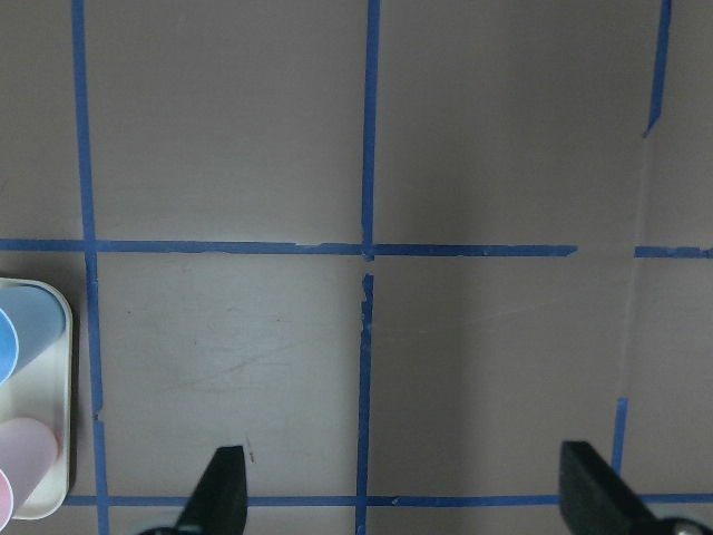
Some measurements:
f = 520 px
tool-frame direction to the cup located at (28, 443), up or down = down
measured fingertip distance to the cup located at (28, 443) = 40 cm
